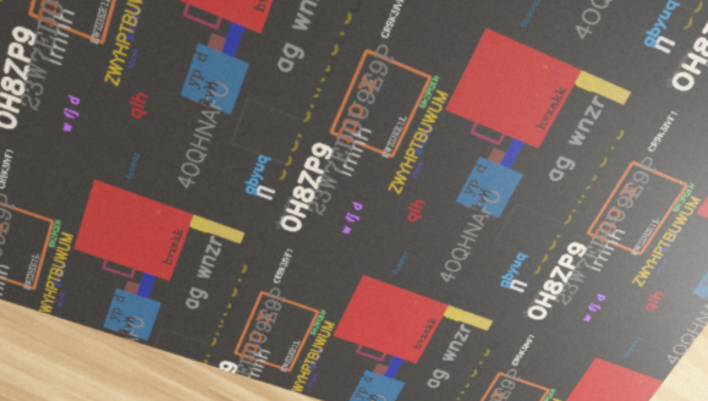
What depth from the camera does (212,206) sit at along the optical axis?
22.1 cm

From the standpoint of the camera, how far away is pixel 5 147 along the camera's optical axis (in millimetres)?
213

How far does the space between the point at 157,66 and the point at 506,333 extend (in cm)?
12.8

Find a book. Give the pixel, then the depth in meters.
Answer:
(357, 149), 0.212 meters

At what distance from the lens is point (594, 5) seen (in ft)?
0.636

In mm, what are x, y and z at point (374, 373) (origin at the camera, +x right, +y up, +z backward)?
(7, -55, -247)

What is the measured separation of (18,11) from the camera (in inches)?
7.75

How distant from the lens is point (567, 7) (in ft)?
0.637

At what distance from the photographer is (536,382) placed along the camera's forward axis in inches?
9.77

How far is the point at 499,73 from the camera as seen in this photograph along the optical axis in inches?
7.96

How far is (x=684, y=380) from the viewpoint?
29.3 centimetres

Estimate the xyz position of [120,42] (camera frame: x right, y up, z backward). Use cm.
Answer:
(-5.9, 4.0, -20.0)
